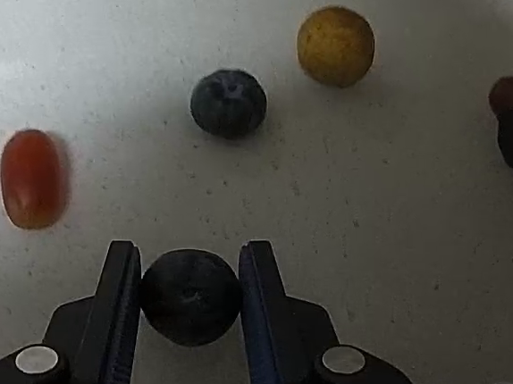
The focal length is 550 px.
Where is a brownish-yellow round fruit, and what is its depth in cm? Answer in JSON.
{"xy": [335, 44], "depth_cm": 16.5}
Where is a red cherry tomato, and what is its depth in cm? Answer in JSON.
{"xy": [35, 179], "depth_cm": 14.5}
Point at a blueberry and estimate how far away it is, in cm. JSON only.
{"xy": [189, 297], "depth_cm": 11.1}
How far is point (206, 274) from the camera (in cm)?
11.4
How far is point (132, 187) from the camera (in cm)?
15.7
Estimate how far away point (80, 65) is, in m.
0.186
